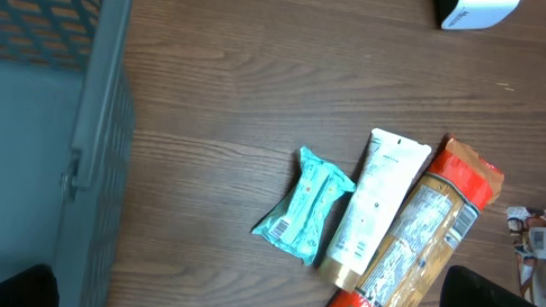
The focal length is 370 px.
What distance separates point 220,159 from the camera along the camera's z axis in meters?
0.467

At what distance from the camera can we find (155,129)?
45.7 cm

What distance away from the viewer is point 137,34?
470 millimetres

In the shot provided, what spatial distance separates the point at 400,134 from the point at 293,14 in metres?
0.223

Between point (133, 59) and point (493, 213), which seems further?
point (493, 213)

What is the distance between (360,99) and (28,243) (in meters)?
0.455

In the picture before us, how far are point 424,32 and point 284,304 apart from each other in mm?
427

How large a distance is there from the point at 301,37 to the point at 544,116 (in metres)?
0.375

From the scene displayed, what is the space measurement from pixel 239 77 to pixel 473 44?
13.76 inches

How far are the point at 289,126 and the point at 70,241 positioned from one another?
13.27 inches

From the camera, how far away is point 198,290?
1.447ft

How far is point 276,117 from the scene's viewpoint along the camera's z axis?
0.488 metres

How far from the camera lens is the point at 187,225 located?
17.67 inches

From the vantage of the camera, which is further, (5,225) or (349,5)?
(349,5)

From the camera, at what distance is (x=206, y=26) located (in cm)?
48.9

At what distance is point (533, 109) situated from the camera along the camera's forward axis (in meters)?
0.559

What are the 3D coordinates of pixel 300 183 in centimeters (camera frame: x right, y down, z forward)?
(3.2, 3.7, 44.9)

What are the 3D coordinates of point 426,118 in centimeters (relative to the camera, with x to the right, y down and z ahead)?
(21.2, -4.9, 52.7)

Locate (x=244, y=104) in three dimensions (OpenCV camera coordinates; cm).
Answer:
(-3.8, -6.5, 48.3)

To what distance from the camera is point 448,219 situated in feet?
1.570

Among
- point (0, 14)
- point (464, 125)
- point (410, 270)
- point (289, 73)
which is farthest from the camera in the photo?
point (464, 125)

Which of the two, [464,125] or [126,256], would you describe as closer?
[126,256]

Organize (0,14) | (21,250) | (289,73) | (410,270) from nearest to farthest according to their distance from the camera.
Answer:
(0,14) < (21,250) < (410,270) < (289,73)
